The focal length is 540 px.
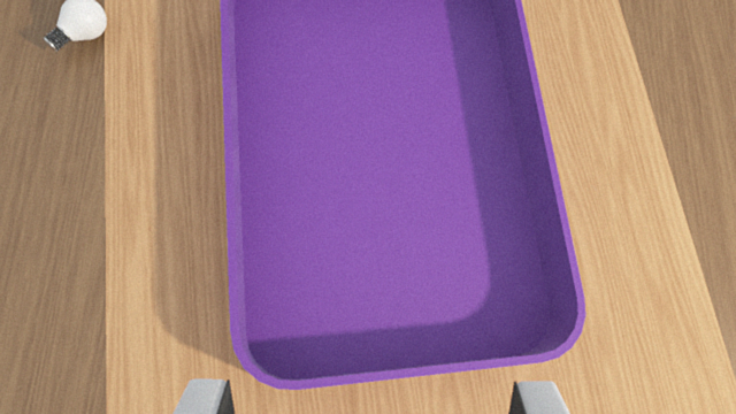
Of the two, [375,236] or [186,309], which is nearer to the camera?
[186,309]

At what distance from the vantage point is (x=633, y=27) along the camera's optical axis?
412 millimetres

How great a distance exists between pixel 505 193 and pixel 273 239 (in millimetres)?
154

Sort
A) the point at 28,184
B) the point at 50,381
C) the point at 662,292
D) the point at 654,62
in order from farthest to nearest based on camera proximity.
1. the point at 654,62
2. the point at 662,292
3. the point at 28,184
4. the point at 50,381

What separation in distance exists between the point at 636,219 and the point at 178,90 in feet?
1.04

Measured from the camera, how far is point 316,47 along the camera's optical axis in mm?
371

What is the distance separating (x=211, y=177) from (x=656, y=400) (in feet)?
1.01

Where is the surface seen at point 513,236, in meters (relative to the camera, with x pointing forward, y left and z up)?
(0.348, -0.094, -0.019)

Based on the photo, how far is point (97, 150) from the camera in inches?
13.23

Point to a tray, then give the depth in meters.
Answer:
(390, 192), 0.347 meters

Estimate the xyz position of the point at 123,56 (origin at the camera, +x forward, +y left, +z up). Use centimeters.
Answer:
(35.6, 16.2, 9.9)

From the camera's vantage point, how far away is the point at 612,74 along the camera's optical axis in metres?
0.40

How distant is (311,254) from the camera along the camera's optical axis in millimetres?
329

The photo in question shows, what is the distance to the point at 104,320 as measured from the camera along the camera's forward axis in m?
0.31

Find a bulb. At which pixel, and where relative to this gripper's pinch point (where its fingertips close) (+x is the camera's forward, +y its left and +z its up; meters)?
(77, 23), offset (0.201, 0.182, 0.165)

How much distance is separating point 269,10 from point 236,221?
0.538 feet

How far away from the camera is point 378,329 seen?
321 millimetres

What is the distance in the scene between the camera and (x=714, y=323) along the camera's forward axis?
35.0cm

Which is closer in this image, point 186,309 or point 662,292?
point 186,309
